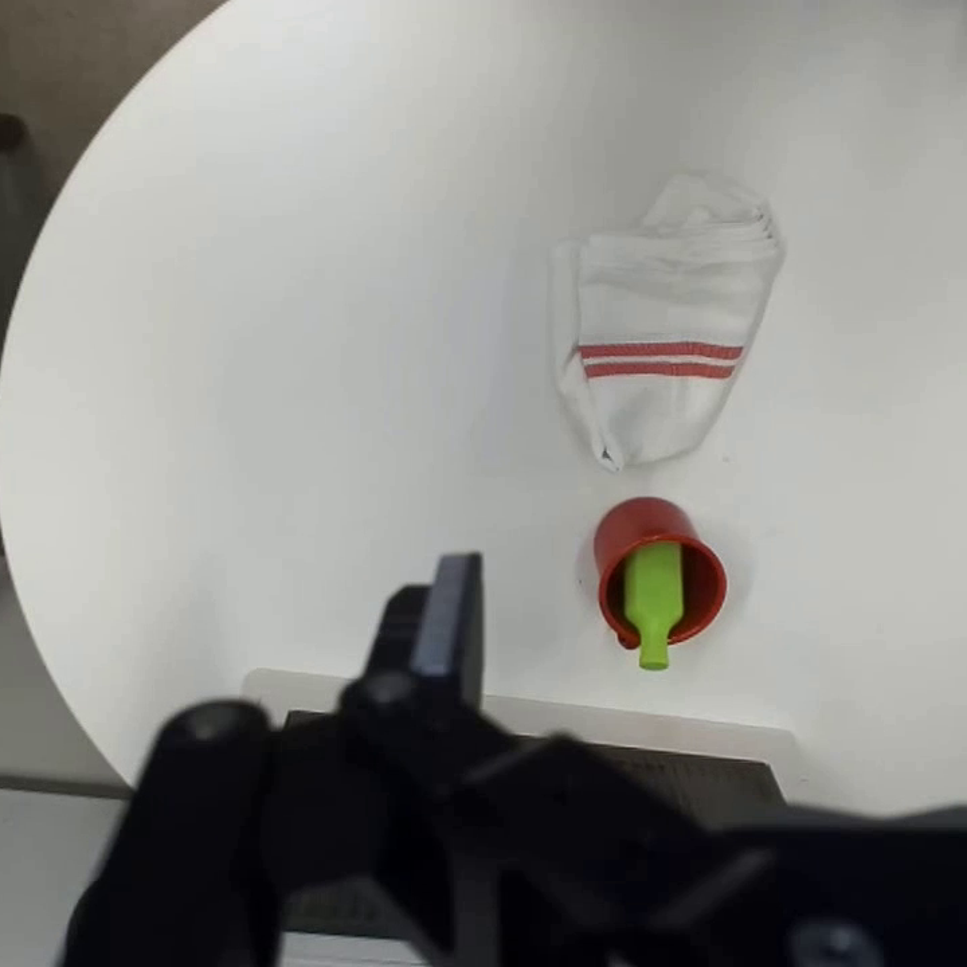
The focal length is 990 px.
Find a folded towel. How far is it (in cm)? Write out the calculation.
Pixel: (661, 309)
Endpoints: (557, 387), (784, 256)
Size in pixels = √((784 - 557)² + (387 - 256)²) = 262 px
Physical size ≈ 18.2 cm
Depth = focal length × physical size / size in pixels = 990 × 18.2 / 262 = 68.8 cm
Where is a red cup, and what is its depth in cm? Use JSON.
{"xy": [641, 524], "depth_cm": 72.2}
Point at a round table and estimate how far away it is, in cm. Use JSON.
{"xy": [266, 402], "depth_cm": 71.9}
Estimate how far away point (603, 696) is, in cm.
82.4
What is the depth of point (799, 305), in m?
0.716
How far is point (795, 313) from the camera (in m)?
0.718
